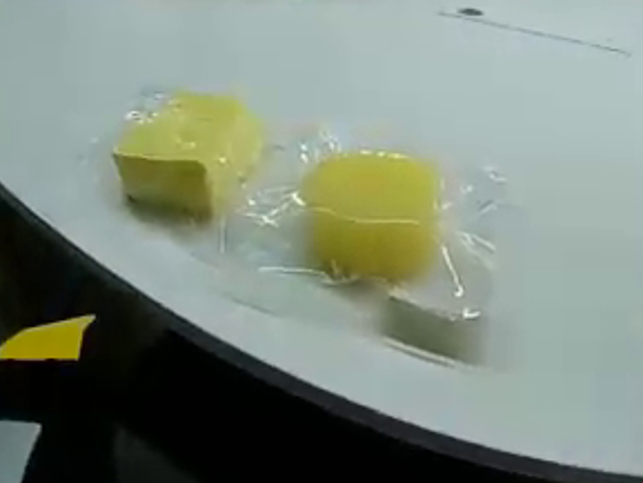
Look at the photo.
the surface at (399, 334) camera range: 9.1 inches
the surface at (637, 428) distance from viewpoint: 6.8 inches
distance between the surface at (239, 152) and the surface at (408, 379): 7.0 inches
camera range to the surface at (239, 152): 11.9 inches
